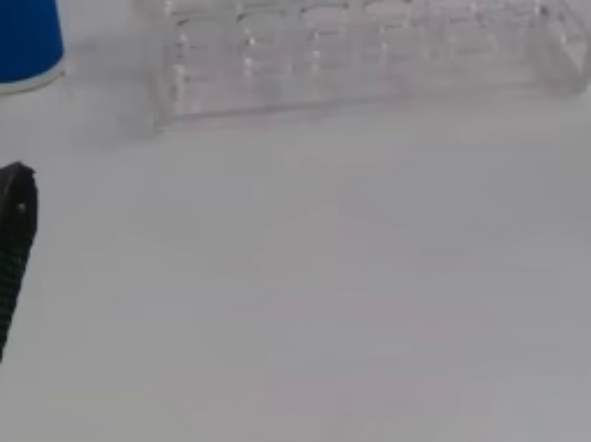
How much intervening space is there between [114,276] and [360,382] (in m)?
0.12

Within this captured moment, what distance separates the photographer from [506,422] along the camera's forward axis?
262mm

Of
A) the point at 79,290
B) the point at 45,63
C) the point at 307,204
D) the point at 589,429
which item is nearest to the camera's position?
the point at 589,429

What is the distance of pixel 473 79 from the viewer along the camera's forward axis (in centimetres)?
42.0

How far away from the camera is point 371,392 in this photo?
0.27 metres

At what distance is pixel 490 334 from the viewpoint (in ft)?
0.96

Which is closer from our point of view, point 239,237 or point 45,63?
point 239,237

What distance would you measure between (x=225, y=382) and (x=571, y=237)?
162 mm

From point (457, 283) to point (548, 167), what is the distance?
0.09 metres

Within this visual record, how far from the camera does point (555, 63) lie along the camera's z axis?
0.42 m

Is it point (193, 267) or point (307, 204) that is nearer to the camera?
point (193, 267)

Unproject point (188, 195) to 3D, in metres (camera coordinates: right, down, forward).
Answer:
(-0.053, -0.013, 0.369)

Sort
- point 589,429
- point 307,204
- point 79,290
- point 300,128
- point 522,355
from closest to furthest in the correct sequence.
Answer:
point 589,429 < point 522,355 < point 79,290 < point 307,204 < point 300,128

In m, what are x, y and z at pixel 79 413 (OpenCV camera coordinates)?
(-0.080, 0.072, 0.275)

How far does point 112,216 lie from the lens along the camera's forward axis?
360 millimetres

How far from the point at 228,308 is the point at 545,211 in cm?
15.0

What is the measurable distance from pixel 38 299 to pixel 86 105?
0.520ft

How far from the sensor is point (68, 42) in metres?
0.50

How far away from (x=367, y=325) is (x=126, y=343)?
0.10m

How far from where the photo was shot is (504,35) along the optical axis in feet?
1.34

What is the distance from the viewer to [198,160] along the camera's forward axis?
15.29 inches

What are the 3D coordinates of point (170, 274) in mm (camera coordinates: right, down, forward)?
(-55, 23, 327)

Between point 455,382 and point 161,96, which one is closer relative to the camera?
point 455,382
